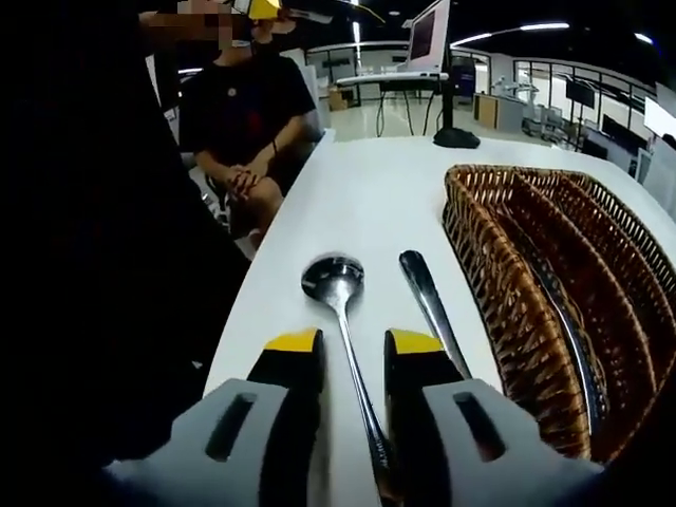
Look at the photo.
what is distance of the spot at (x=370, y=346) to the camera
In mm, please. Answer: 118mm
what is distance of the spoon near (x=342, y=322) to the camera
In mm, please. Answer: 125mm
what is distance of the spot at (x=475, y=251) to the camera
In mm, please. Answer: 133mm
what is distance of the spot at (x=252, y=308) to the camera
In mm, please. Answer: 148mm
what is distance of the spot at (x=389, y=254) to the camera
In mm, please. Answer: 178mm
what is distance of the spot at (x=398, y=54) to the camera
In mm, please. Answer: 4559mm
